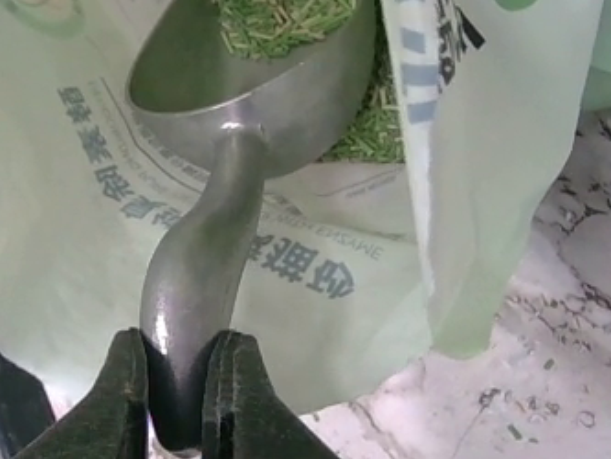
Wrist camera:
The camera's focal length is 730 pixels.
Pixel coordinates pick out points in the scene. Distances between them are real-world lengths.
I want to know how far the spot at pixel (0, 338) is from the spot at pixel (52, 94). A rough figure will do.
8 cm
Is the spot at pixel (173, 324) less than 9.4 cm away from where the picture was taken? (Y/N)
N
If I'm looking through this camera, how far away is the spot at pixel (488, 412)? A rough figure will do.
28 cm
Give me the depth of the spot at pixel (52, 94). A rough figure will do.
21 cm
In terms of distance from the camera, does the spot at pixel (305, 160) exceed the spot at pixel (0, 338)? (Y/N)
Y
